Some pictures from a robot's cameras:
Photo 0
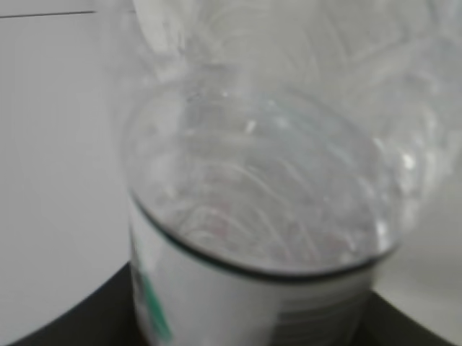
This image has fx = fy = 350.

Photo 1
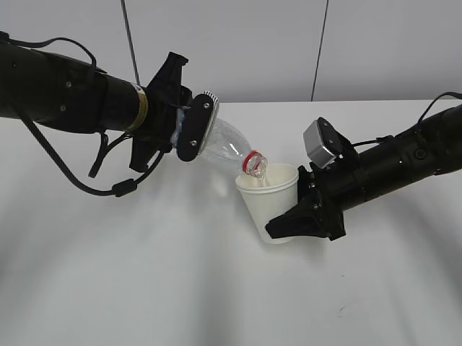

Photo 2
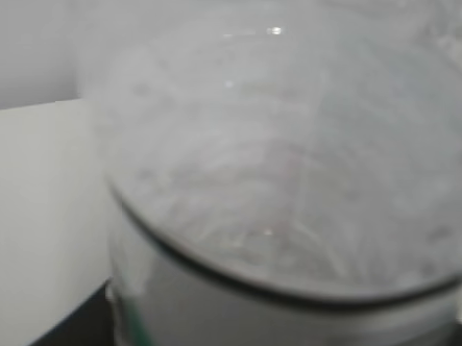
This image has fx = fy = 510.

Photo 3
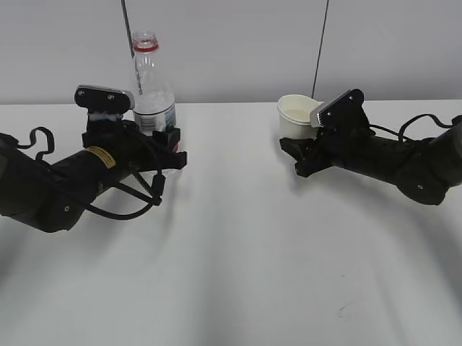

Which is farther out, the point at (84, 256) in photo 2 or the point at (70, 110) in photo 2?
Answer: The point at (70, 110) in photo 2, by depth.
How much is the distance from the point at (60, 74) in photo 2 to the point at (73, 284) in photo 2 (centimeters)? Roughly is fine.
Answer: The distance is about 20 centimeters.
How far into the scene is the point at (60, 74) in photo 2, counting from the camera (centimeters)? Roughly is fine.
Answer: The point at (60, 74) in photo 2 sits about 39 centimeters away.
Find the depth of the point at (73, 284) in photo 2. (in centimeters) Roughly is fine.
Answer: It's about 24 centimeters away.
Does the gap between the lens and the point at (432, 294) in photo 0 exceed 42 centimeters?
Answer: no
